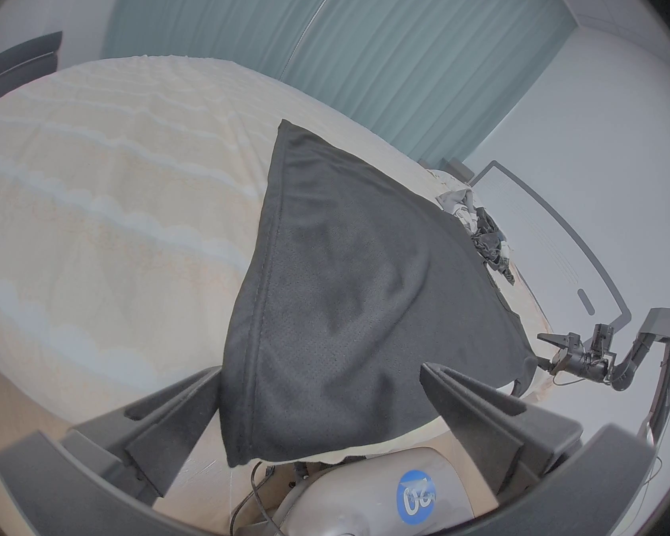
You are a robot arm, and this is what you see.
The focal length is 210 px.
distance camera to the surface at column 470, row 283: 328mm
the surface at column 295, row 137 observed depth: 290mm
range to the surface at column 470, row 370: 185mm
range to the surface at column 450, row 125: 1424mm
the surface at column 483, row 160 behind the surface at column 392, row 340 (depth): 1332mm
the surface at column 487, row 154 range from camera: 1453mm
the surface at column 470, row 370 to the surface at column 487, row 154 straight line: 2085mm
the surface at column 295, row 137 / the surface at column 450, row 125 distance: 1856mm
